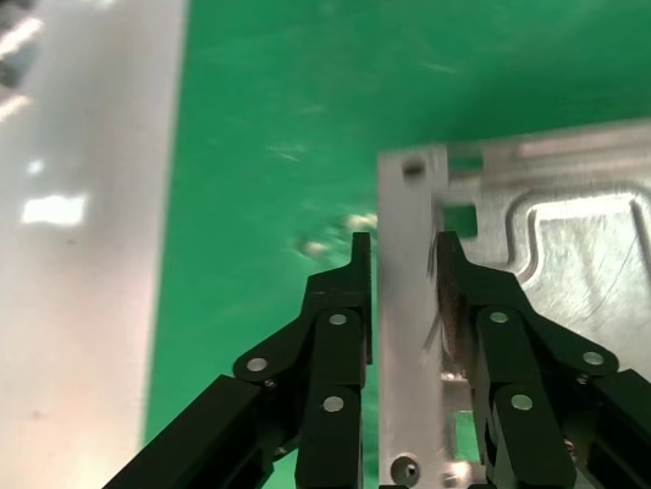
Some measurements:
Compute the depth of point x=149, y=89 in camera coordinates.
About 470 millimetres.
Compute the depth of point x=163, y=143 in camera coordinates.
About 447 millimetres.
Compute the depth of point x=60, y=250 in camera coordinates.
About 484 millimetres.
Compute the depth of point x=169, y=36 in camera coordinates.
About 477 millimetres.
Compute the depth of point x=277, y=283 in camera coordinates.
About 227 millimetres.
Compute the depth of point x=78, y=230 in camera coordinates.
About 477 millimetres.
